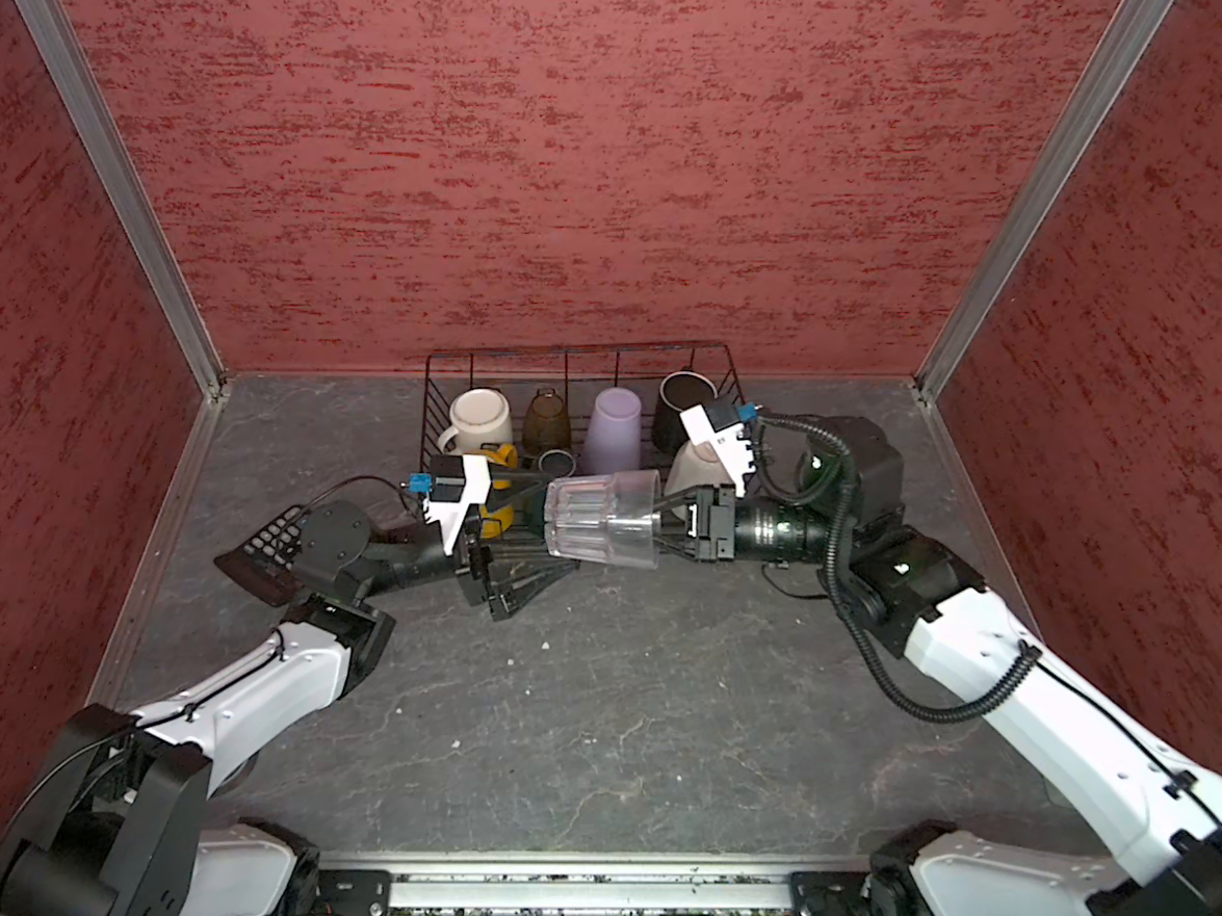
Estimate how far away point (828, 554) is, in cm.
57.1
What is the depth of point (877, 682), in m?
0.528
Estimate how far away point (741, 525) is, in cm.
62.7
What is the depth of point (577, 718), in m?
0.882
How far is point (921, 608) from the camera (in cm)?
52.7
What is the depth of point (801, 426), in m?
0.530
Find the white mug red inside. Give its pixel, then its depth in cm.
(478, 418), 104.6 cm
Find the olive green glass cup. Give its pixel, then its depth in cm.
(546, 420), 105.4 cm
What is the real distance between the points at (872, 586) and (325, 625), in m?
0.438
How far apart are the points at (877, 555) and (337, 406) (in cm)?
86.9
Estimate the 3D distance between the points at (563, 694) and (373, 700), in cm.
22.5
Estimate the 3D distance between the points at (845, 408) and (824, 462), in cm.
70.5
